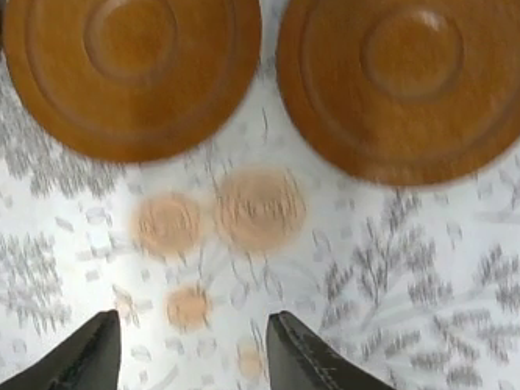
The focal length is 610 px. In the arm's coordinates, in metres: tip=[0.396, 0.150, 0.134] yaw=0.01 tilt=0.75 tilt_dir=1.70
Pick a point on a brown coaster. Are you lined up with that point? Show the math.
Brown coaster: pixel (417, 46)
Spot straight below the gripper: (228, 253)
Gap right in the picture: about 0.077 m
Gap up in the picture: about 0.087 m
Picture right, in the arm's axes = (cos(yaw), sin(yaw)) = (cos(0.01), sin(0.01)) = (1.000, 0.010)
Picture up, in the arm's axes = (-sin(yaw), cos(yaw)) = (-0.010, 1.000)
Move = gap right * picture right + gap up * picture up = 0.077 * (1.000, 0.010) + 0.087 * (-0.010, 1.000) = (0.076, 0.088) m
Goal = tip + move = (0.396, 0.150) + (0.076, 0.088) = (0.472, 0.238) m
Distance to move = sqrt(0.076^2 + 0.088^2) = 0.116 m
Lined up (within 0.02 m)? 0.116 >= 0.02, so no
